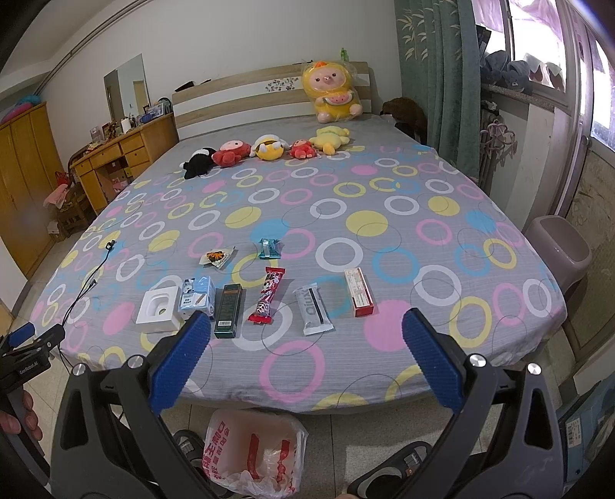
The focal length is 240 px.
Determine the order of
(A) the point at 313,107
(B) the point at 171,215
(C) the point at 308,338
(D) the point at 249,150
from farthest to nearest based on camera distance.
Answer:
(A) the point at 313,107
(D) the point at 249,150
(B) the point at 171,215
(C) the point at 308,338

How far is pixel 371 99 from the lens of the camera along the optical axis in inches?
66.75

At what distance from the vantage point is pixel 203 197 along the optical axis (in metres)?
0.836

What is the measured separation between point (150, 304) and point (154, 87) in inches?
92.08

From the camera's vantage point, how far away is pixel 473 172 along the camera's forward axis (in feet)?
3.306

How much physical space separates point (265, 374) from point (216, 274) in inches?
10.47

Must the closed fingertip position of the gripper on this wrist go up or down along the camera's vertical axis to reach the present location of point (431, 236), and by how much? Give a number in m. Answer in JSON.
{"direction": "up", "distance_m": 0.062}

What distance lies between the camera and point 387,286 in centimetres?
43.5

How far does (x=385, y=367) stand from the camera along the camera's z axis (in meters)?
0.316

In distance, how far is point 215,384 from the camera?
319 millimetres

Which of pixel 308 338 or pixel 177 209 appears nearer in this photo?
pixel 308 338

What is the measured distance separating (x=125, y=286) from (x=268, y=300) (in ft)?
1.421

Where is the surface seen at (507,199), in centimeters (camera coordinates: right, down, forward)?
(110.3, -26.0, 93.3)

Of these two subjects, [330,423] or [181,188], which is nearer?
[330,423]

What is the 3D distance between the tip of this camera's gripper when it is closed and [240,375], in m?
0.281

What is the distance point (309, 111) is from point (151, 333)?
6.404 feet

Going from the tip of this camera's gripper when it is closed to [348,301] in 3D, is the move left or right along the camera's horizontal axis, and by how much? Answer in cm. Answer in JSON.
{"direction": "right", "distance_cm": 7.4}

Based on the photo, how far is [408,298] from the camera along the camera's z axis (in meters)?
0.408

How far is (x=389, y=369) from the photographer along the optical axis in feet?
1.030

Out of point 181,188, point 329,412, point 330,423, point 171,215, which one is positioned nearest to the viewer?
point 329,412

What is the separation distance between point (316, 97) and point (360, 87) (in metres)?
0.452

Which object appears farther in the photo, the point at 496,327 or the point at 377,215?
the point at 377,215

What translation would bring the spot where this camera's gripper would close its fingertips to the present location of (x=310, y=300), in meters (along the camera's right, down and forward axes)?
(0.005, 0.062, 0.292)

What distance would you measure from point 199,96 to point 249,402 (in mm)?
2245

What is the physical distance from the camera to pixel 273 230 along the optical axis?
61.4 cm

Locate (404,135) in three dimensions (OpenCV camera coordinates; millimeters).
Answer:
(567, -651, 1197)

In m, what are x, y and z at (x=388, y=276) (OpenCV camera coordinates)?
(0.164, 0.060, 0.455)
